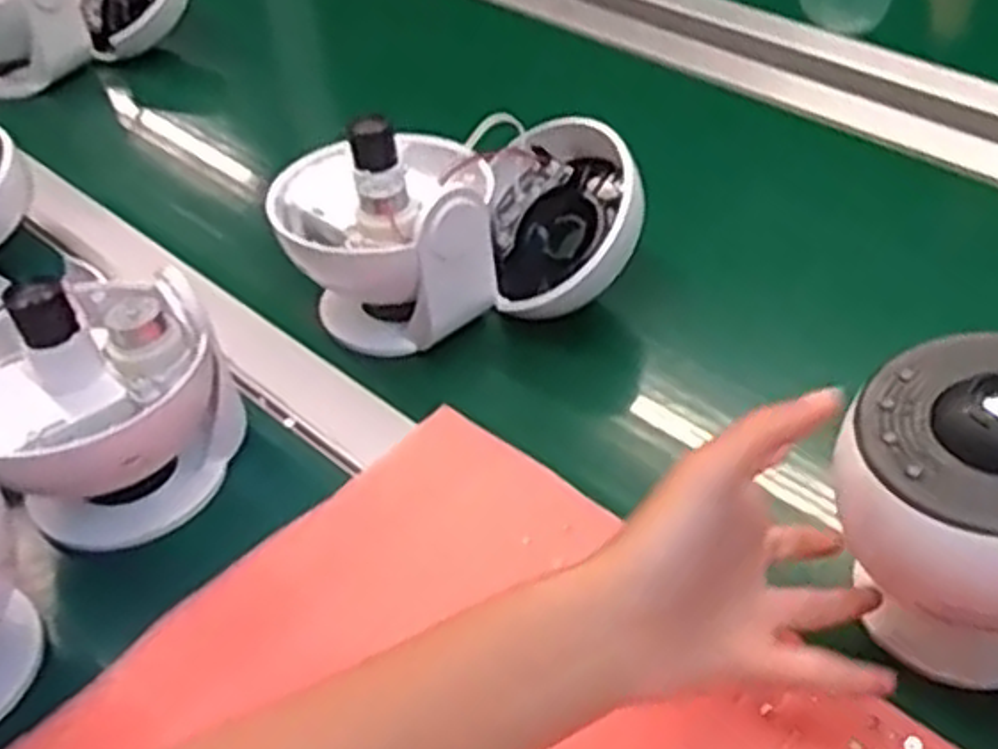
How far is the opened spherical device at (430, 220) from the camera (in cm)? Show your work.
Edges: (287, 259), (639, 169)
Real span: about 19.9 cm
Span in pixels = sqrt((639 - 287)^2 + (259 - 169)^2) = 363 px
Focal length: about 1050 px
Depth = focal length * real span / span in pixels = 1050 * 19.9 / 363 = 57.6 cm
